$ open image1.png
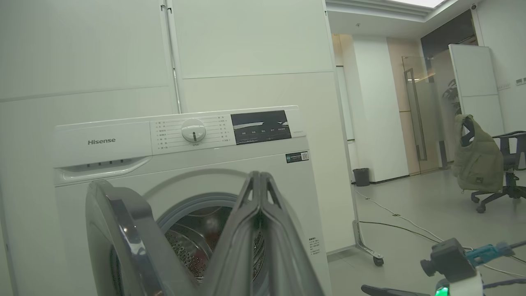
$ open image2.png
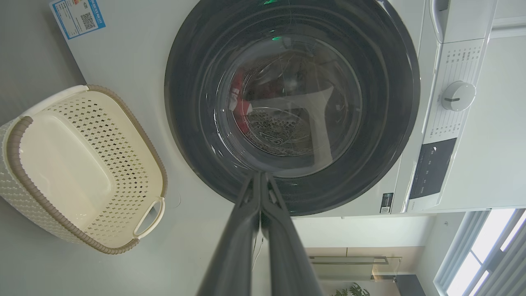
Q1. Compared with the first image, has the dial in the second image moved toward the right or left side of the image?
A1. Right

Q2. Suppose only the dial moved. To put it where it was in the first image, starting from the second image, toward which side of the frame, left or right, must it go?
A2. Left

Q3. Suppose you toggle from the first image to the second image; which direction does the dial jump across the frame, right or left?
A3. Right

